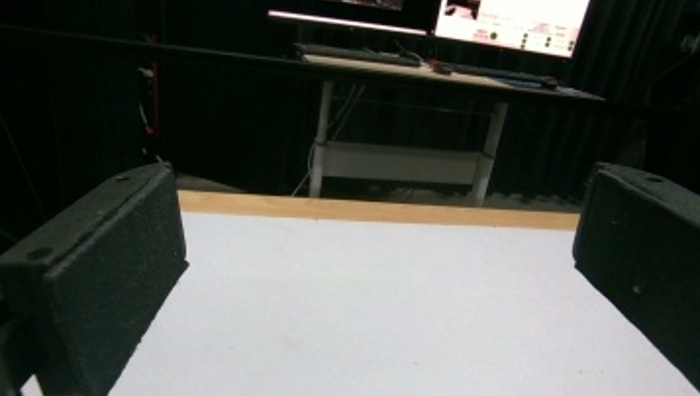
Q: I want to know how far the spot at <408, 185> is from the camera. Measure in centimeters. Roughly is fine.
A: 241 cm
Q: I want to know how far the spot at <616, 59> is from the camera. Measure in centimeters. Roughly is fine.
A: 247 cm
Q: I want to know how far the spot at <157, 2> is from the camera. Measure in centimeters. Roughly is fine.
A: 181 cm
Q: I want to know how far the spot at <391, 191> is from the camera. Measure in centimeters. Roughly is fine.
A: 238 cm
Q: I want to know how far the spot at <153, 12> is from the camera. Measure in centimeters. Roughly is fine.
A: 180 cm
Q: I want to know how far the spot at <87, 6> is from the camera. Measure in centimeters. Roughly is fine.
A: 122 cm
